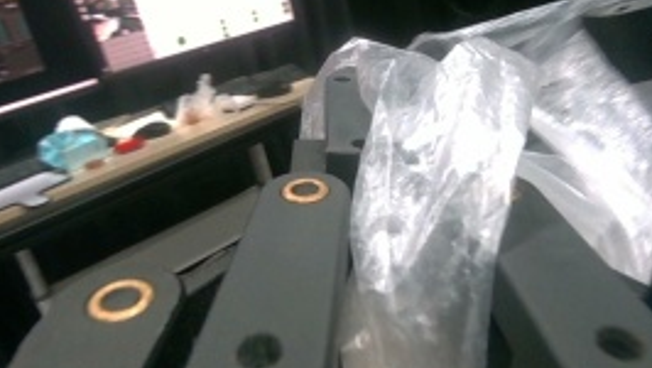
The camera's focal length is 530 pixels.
Q1. Pick the nearer of point (64, 217) and point (469, 278).
A1. point (469, 278)

Q2. what is distance of point (611, 15) to the camera
Give it in centimetres. Digits only.
A2. 14.6

Q3. Does point (390, 366) sit beyond the 4.1 centimetres mark from the camera? (Y/N)
A3. Y

Q4. How far would I have to move to get from point (25, 138) to point (469, 278) in a straight line? Give it in centimetres. Digits only.
A4. 163.7

Q5. Estimate the camera's range to point (25, 138). Give it in centimetres. Digits only.
A5. 147.1

